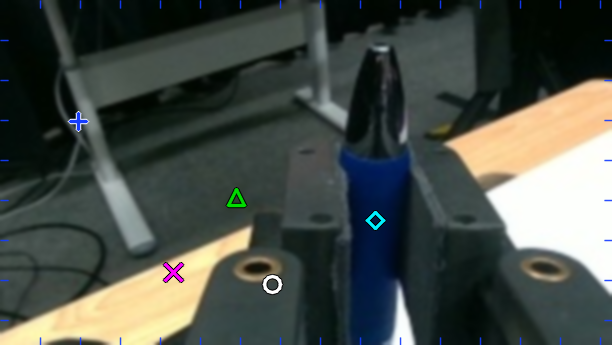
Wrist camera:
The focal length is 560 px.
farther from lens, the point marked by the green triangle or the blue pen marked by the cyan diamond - the point marked by the green triangle
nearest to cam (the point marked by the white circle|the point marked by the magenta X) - the point marked by the white circle
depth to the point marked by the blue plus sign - 1.643 m
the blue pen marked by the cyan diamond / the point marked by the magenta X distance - 0.336 m
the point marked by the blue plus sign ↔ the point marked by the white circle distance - 1.709 m
